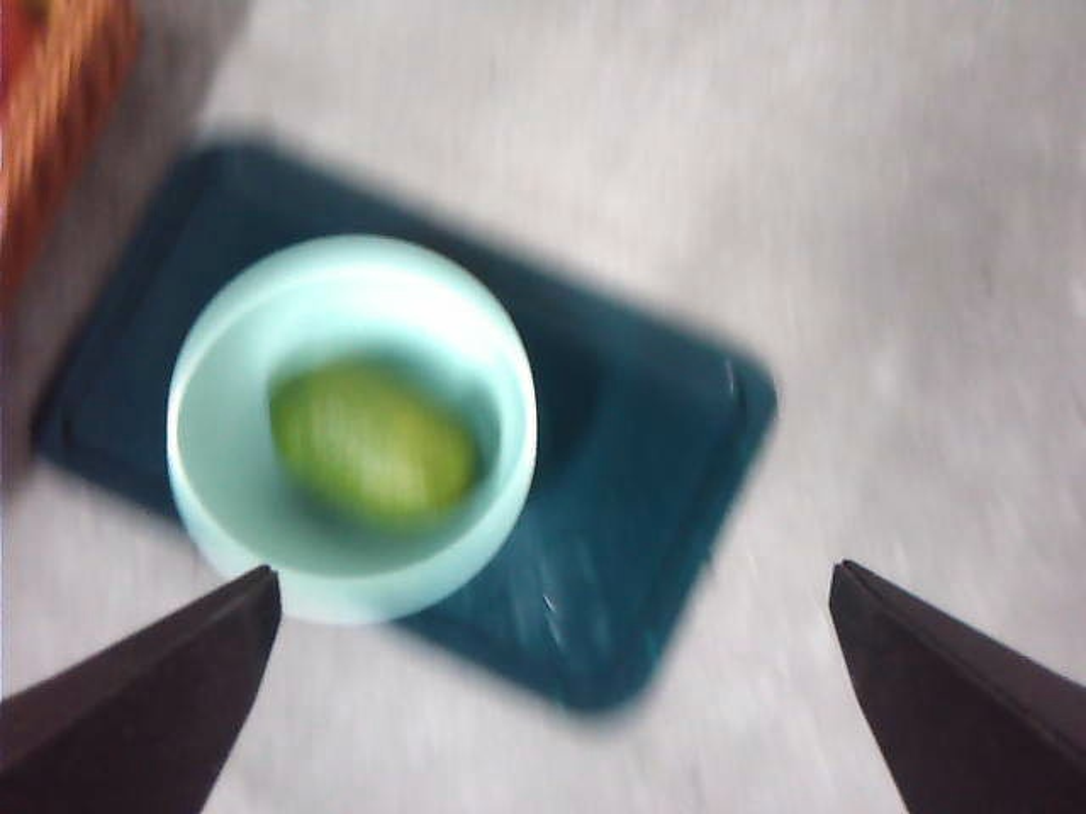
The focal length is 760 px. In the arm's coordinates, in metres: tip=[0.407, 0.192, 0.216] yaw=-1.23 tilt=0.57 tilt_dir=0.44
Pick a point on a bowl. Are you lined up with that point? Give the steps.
Bowl: at (231, 356)
Where the gripper would land: (583, 569)
Error right in the image: about -0.114 m
Error up in the image: about 0.068 m
Image right, in the arm's axes = (cos(yaw), sin(yaw)) = (cos(-1.23), sin(-1.23)) = (0.334, -0.942)
Image up, in the arm's axes = (-sin(yaw), cos(yaw)) = (0.942, 0.334)
Move = error right * image right + error up * image up = -0.114 * (0.334, -0.942) + 0.068 * (0.942, 0.334) = (0.026, 0.130) m
Target = tip + move = (0.407, 0.192) + (0.026, 0.130) = (0.433, 0.322) m
Length of the move = sqrt(0.026^2 + 0.130^2) = 0.133 m
Lined up (within 0.02 m)? 0.133 >= 0.02, so no
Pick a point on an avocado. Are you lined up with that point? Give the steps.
Avocado: at (374, 446)
Where the gripper would land: (583, 569)
Error right in the image: about -0.069 m
Error up in the image: about 0.040 m
Image right, in the arm's axes = (cos(yaw), sin(yaw)) = (cos(-1.23), sin(-1.23)) = (0.334, -0.942)
Image up, in the arm's axes = (-sin(yaw), cos(yaw)) = (0.942, 0.334)
Move = error right * image right + error up * image up = -0.069 * (0.334, -0.942) + 0.040 * (0.942, 0.334) = (0.015, 0.078) m
Target = tip + move = (0.407, 0.192) + (0.015, 0.078) = (0.422, 0.270) m
Length of the move = sqrt(0.015^2 + 0.078^2) = 0.079 m
Lined up (within 0.02 m)? 0.079 >= 0.02, so no
